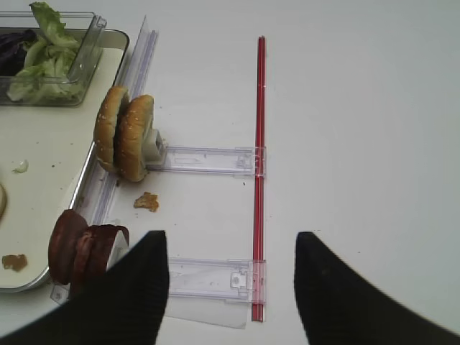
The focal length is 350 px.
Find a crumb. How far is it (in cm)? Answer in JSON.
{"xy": [146, 201], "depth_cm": 37.2}
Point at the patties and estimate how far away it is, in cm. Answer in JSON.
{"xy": [80, 247], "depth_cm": 28.3}
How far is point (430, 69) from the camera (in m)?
0.489
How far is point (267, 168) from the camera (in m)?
0.397
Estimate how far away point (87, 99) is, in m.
0.458
